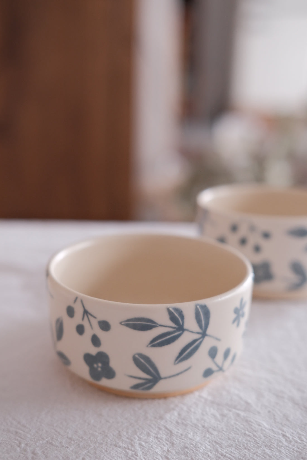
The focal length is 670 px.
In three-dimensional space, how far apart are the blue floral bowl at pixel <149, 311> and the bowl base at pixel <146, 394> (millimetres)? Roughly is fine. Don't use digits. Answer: sixty-two millimetres
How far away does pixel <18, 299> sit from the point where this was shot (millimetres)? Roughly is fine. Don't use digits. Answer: five hundred sixteen millimetres
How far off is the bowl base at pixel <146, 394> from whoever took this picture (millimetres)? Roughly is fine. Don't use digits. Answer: three hundred ninety-six millimetres
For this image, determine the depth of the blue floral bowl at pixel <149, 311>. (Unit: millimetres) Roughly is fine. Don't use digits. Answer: three hundred sixty-five millimetres
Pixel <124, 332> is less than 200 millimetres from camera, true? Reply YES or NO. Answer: NO
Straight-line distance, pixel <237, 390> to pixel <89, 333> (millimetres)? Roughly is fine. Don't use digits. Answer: one hundred three millimetres
